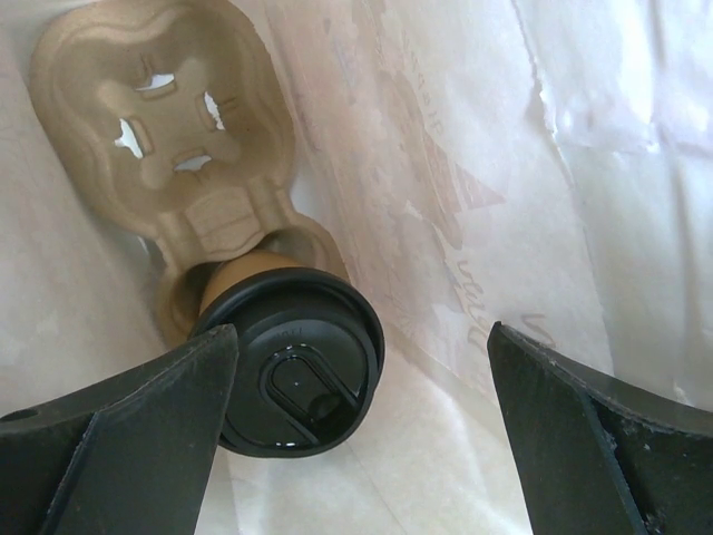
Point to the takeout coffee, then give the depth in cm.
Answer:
(x=291, y=373), 17.3 cm
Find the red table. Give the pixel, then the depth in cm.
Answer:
No red table in view
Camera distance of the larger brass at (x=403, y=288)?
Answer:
Larger brass not visible
